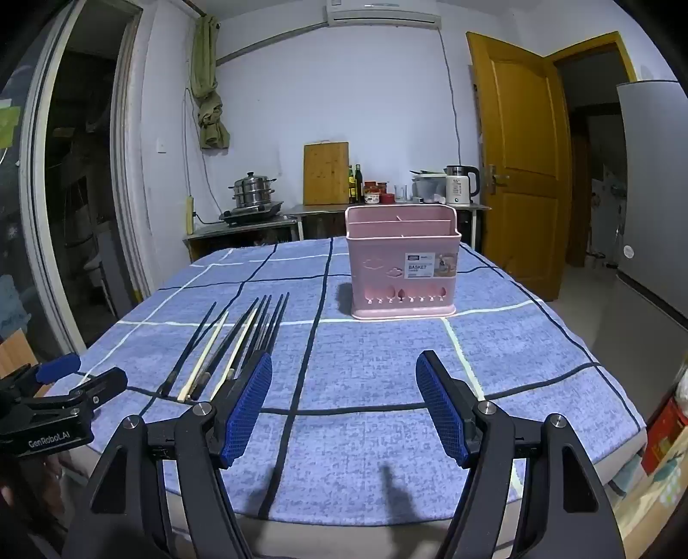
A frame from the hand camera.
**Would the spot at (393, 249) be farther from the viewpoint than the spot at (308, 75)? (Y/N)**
N

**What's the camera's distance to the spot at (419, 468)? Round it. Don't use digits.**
fifteen centimetres

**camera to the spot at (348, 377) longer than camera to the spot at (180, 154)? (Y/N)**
N

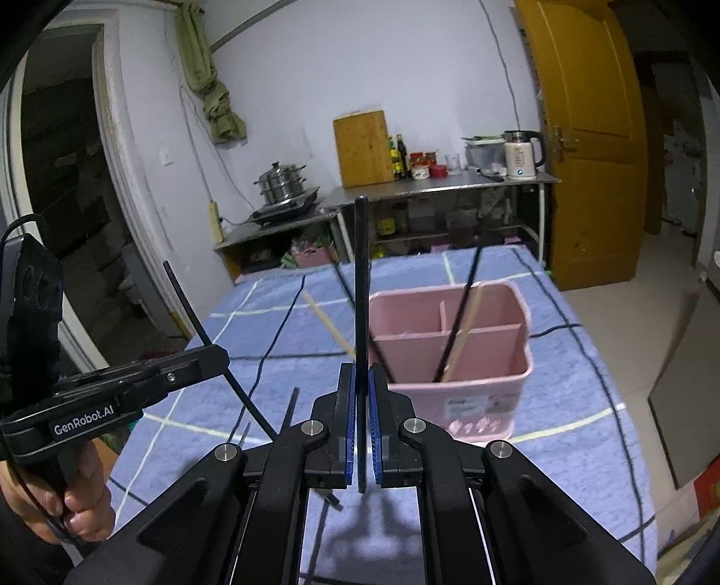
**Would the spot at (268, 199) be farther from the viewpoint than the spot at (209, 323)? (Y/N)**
Y

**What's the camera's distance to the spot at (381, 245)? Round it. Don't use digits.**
one hundred sixty-eight centimetres

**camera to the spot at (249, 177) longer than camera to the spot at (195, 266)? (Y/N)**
Y

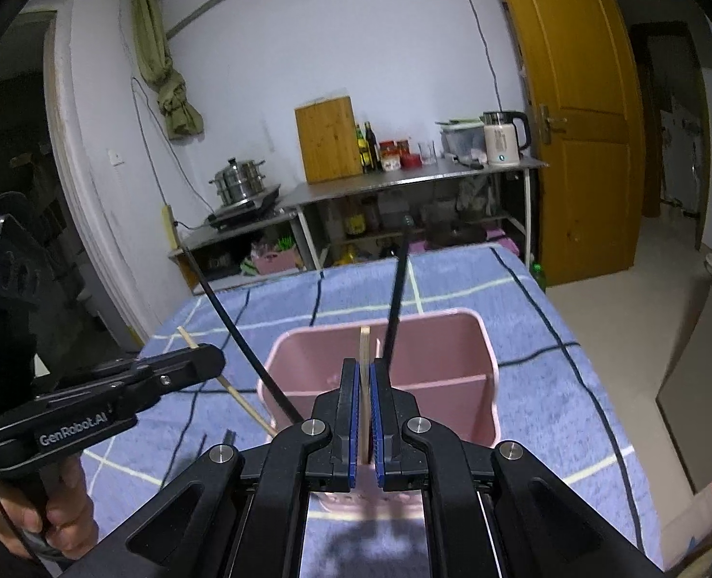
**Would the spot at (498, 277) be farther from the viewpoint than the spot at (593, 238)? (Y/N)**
N

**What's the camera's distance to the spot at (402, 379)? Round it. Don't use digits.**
twenty-three centimetres

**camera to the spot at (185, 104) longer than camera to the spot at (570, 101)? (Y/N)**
Y

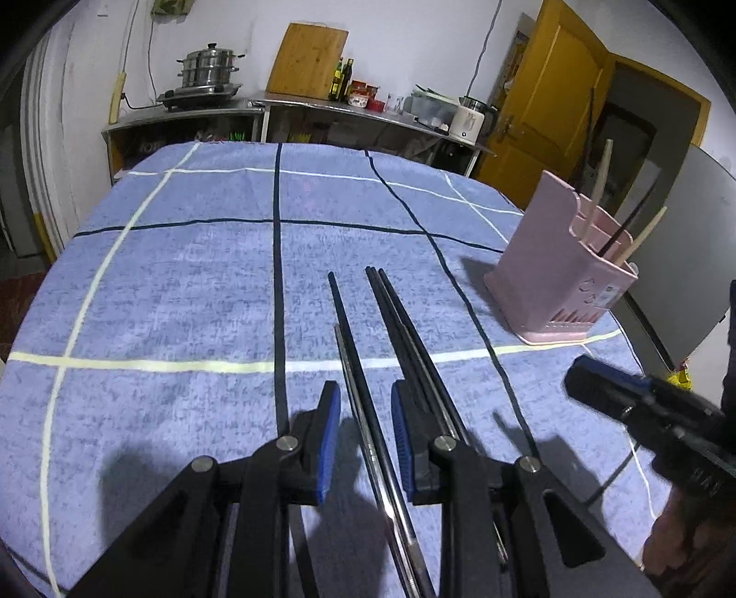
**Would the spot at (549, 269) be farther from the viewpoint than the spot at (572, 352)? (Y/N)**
N

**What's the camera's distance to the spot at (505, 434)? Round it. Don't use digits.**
sixteen centimetres

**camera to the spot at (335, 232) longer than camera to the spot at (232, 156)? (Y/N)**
N

